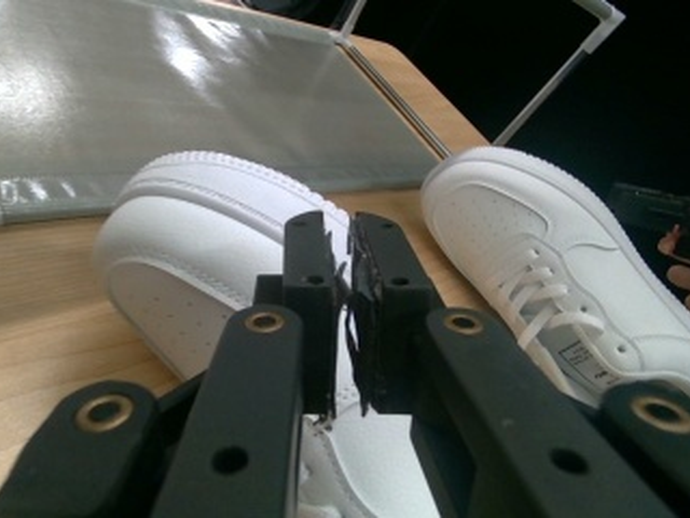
1. 41cm: is the spot at 20,337 farther than that from the camera? Reply YES or NO.
NO
2. 50cm: is the spot at 111,370 farther than that from the camera? Reply YES or NO.
NO
3. 10cm: is the spot at 585,320 farther than that from the camera? Reply YES or NO.
YES
4. 20cm: is the spot at 264,160 farther than that from the camera? Reply YES or NO.
YES
5. 20cm: is the spot at 309,296 farther than that from the camera? Reply YES or NO.
NO
6. 50cm: is the spot at 660,337 farther than that from the camera? Reply YES or NO.
NO
7. Quick one: depth of the spot at 443,111, in centimetres?
65.9cm
8. What's the length of the vector from the spot at 264,160 to the spot at 585,320, in centimetres?
24.8cm
